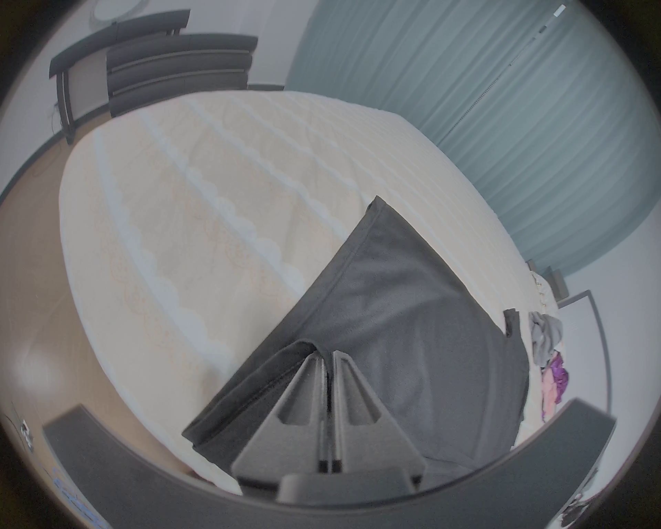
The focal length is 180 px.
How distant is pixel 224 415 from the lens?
0.248ft

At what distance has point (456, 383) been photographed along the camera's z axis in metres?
0.163

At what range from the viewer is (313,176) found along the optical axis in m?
0.209

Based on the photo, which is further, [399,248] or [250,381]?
[399,248]

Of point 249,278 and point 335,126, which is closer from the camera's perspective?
point 249,278

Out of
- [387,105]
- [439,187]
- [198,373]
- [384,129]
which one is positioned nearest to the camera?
[198,373]

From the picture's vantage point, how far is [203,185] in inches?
5.47

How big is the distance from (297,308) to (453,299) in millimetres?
220

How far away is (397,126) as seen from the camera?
0.661 meters

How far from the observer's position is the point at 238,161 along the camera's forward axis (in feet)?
0.558

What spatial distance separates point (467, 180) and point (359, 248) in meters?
1.128

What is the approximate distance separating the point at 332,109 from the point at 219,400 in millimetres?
602

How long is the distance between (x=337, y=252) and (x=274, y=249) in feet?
0.193

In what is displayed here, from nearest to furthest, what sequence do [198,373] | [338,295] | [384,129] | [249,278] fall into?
[198,373] → [249,278] → [338,295] → [384,129]

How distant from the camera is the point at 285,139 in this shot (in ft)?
0.748

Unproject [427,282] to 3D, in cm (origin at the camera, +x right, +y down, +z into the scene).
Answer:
(12.2, 2.3, 20.5)

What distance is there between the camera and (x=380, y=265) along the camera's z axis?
0.182 meters

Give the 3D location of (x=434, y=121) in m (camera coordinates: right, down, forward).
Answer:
(0.807, -1.102, 1.017)

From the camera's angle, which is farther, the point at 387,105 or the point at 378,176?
the point at 387,105

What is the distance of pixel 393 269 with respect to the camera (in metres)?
0.187

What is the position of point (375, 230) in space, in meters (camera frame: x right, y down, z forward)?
(0.053, -0.039, 0.200)

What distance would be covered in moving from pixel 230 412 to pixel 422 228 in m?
0.321
